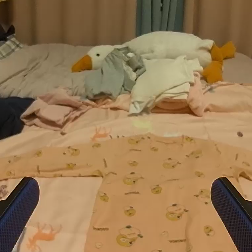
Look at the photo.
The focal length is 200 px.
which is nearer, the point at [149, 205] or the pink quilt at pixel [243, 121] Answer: the point at [149, 205]
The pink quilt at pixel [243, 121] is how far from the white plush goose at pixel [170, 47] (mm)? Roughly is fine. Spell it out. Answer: five hundred twenty-six millimetres
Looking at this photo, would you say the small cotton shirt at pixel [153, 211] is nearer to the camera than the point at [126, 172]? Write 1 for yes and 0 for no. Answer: 1
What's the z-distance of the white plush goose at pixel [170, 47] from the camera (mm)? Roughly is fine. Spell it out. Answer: nine hundred seventy-four millimetres
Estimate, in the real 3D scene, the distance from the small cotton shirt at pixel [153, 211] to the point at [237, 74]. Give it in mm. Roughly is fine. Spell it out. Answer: nine hundred seventy-eight millimetres
